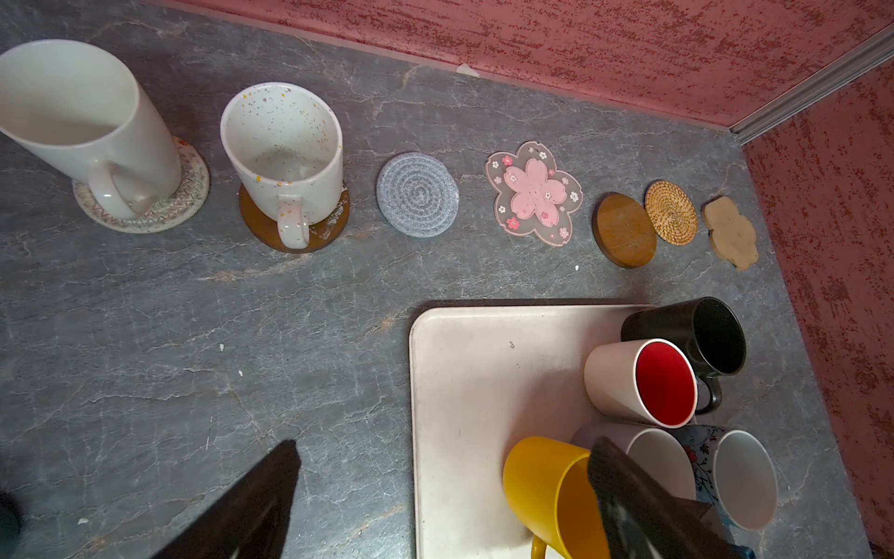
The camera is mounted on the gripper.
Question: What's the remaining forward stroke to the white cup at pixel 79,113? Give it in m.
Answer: 0.224 m ahead.

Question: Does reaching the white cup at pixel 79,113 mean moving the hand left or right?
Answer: Left for the white cup at pixel 79,113.

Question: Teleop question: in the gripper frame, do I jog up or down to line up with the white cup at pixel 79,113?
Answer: It's up.

